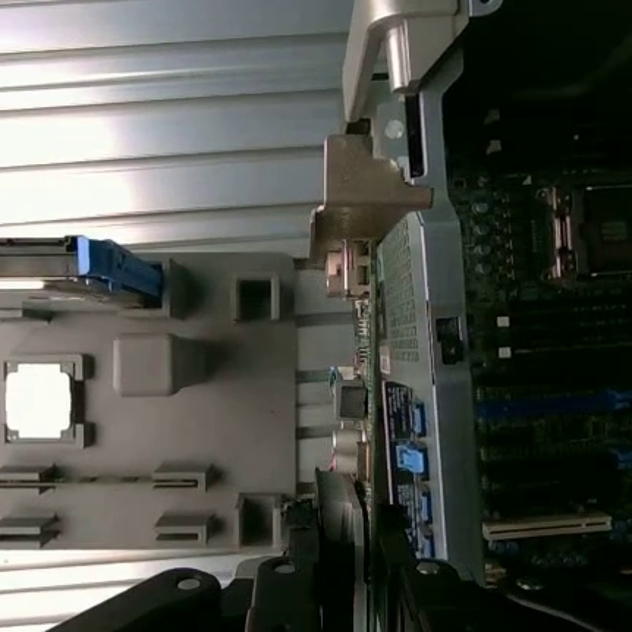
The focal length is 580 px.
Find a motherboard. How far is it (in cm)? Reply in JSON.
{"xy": [623, 220], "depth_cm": 39.1}
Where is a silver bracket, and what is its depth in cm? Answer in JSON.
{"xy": [418, 30], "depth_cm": 24.3}
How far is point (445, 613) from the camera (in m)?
0.093
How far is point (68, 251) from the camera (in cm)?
25.4
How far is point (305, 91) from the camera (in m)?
0.407
